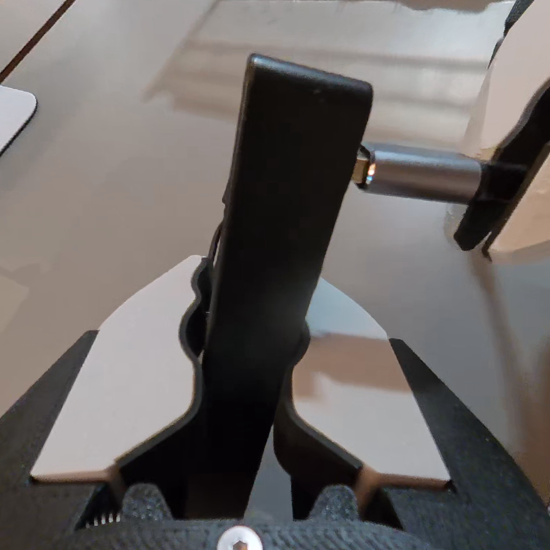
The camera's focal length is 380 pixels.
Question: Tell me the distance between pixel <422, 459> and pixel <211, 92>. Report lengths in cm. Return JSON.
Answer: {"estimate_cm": 32.6}

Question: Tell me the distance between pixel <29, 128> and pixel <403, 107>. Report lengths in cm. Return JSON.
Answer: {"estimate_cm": 35.0}

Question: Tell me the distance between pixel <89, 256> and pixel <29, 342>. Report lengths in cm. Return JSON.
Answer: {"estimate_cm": 7.4}

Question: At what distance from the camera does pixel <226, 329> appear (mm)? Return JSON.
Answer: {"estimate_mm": 81}

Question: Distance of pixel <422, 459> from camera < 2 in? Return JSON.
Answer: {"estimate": false}

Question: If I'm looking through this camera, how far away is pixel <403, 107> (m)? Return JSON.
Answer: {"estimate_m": 0.265}

